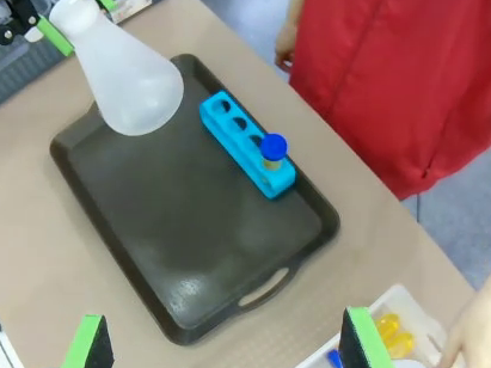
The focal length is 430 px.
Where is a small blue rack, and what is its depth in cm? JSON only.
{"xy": [240, 136], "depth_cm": 60.0}
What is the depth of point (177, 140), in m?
0.670
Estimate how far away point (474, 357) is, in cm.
38.6
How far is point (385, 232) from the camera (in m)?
0.597
